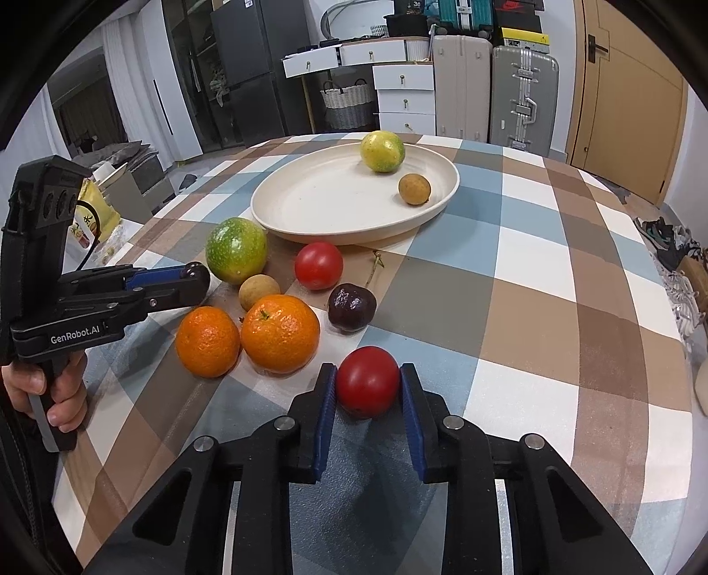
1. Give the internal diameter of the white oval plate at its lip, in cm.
19 cm
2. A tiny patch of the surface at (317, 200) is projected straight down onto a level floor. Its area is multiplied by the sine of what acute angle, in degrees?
89 deg
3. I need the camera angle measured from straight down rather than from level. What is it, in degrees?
43 deg
